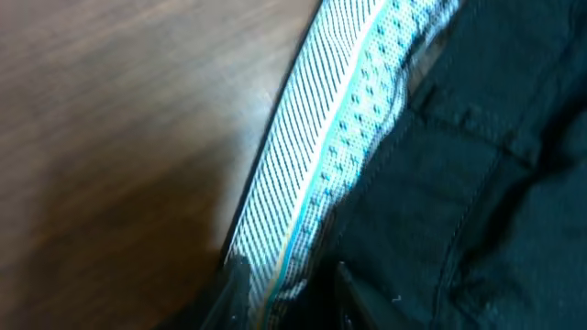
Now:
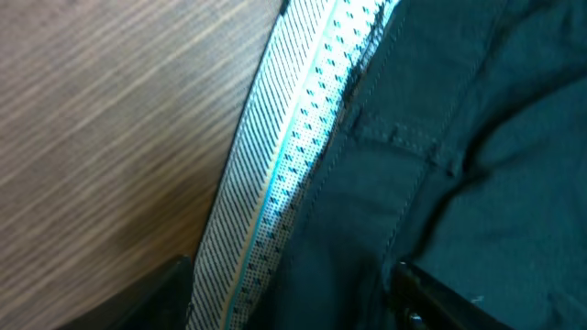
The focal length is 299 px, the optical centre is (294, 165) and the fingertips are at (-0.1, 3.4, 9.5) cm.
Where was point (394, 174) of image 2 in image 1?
[464, 160]
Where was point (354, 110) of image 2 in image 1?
[426, 86]
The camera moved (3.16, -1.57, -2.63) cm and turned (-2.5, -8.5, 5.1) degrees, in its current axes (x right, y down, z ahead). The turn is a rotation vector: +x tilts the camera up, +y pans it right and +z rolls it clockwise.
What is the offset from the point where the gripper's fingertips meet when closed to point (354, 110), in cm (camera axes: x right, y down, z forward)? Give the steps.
Same point in image 1: (426, 86)
Lens distortion: small
With the camera's turn undone = (426, 86) rotated by (2.5, 8.5, -5.1) degrees = (476, 50)
Parallax in x = 476 - 354 = 122 px
Pixels from centre = 476 - 294 = 182 px
Depth = (focal length · move right - pixels from centre · move ahead) / parallax = (299 · 3.16 - 182 · (-2.63)) / 122 = (944.84 - (-478.66)) / 122 = 1423.5 / 122 = 11.7 cm
Right of the camera = (x - centre x) · depth / focal length = (354 - 294) · 11.7 / 299 = 2.3 cm
Down from the camera = (y - centre y) · depth / focal length = (110 - 165) · 11.7 / 299 = -2.2 cm
Offset = (right, down, depth) - fingertips = (2.3, -2.2, 11.7) - (-0.1, 3.4, 9.5) = (2.4, -5.6, 2.2) cm
Between the fingers? no
